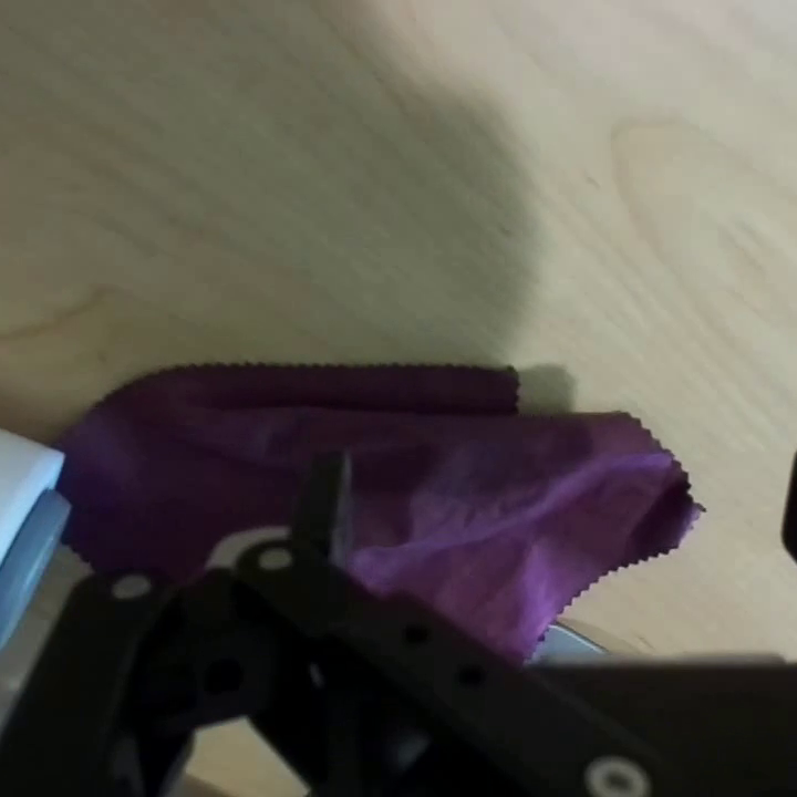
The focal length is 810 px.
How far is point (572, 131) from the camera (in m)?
0.205
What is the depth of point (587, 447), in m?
0.240
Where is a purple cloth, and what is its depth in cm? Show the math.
Position in the image: (511, 505)
Edges: (80, 422), (672, 548)
Size in pixels = √((672 − 80)² + (548 − 422)²) = 605 px
Real size ≈ 18.7 cm
Depth = focal length × real size ÷ size in pixels = 810 × 18.7 ÷ 605 = 25.0 cm
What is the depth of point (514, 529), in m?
0.260
